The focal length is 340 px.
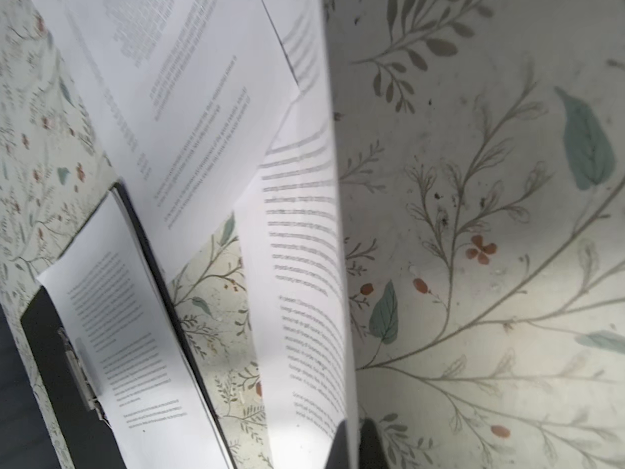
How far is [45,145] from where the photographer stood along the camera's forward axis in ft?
1.379

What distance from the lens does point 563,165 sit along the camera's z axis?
0.365ft

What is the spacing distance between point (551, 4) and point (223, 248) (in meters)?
0.218

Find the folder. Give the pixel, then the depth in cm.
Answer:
(103, 459), 50.3 cm

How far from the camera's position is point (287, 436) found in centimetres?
24.1

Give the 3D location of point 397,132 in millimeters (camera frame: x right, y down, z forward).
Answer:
(39, -43, 151)

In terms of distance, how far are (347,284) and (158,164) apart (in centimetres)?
18.5

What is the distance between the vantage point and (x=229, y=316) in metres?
0.261

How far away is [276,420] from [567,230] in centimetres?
21.9

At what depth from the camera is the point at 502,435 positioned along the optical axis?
141 mm

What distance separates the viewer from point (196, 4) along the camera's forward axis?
22.4 cm

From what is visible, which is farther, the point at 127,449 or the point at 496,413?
the point at 127,449

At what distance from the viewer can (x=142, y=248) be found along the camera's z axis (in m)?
0.318

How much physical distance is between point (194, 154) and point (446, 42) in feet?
0.592

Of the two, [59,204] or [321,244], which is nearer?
[321,244]

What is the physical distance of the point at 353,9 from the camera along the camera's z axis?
0.156 metres

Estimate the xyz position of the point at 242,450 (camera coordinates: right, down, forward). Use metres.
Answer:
(-0.056, 0.167, 0.283)

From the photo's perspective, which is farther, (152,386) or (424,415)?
(152,386)
